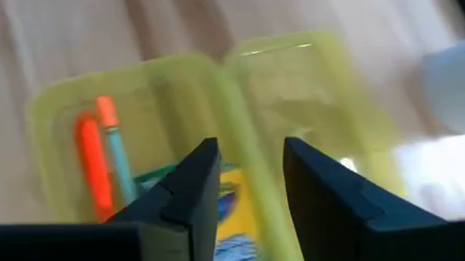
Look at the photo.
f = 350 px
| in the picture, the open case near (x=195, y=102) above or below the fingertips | above |
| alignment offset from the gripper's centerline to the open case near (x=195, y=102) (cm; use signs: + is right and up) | -4, -6 |
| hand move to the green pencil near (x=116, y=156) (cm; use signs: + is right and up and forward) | -9, -8, +14 |
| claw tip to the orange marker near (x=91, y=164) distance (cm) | 19 |
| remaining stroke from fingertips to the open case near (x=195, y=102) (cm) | 19 |
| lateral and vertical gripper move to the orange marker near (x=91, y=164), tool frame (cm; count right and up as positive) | -11, -8 |
